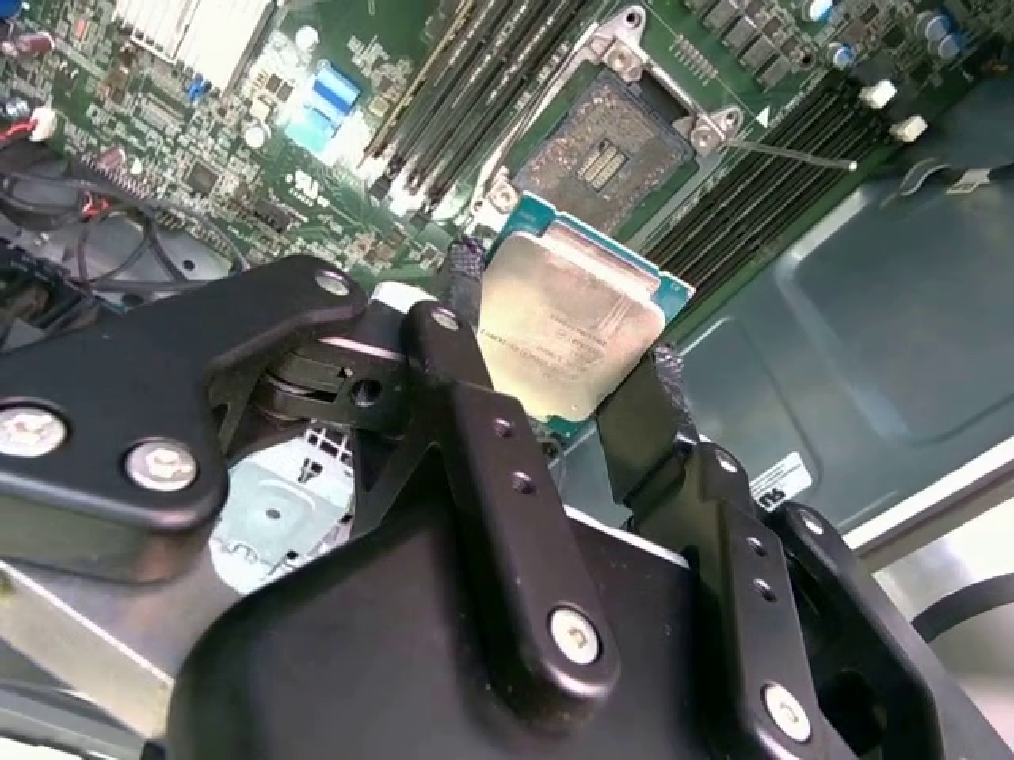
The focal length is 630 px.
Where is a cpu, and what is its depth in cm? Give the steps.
Pixel: (569, 326)
Edges: (483, 271), (634, 365)
Apparent span = √((634 - 483)² + (365 - 271)²) = 178 px
Physical span ≈ 4.2 cm
Depth = focal length · physical span / apparent span = 630 · 4.2 / 178 = 14.9 cm
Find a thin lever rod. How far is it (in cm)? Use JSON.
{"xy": [810, 159], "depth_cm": 25.6}
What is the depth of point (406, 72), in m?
0.245
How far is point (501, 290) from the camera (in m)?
0.140
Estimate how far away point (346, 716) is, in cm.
5.2
